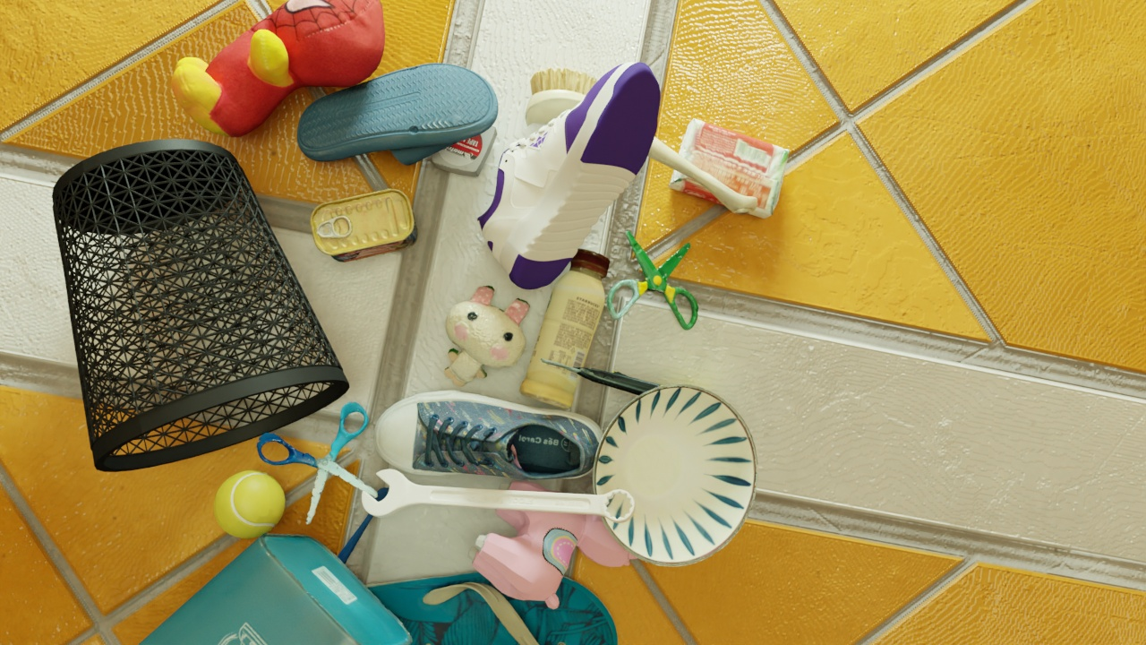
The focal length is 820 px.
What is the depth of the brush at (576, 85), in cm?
84.9
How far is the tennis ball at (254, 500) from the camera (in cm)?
80.3
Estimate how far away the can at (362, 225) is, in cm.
83.6
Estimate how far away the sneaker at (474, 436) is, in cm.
80.9
